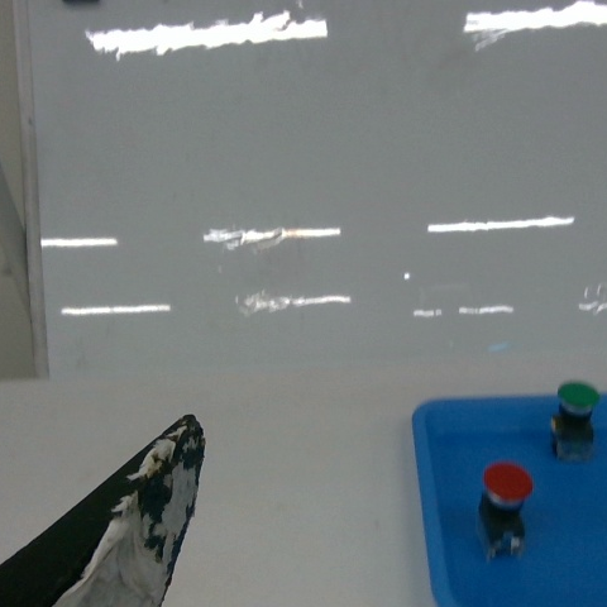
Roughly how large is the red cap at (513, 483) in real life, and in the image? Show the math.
Actual size ~ 3.6 cm
Endpoints: (486, 470), (530, 492)
Size in the image = sqrt((530 - 486)**2 + (492 - 470)**2) = 49 px
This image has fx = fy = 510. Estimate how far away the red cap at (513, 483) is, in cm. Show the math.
Distance from the camera = focal length * actual size / size in the image = 510 * 3.6 / 49 = 37.5 cm
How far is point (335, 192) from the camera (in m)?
0.704
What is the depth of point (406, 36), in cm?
69.3
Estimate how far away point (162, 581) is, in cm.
8.4
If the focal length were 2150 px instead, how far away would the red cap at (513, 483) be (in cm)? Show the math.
Distance from the camera = focal length * actual size / size in the image = 2150 * 3.6 / 49 = 158.0 cm
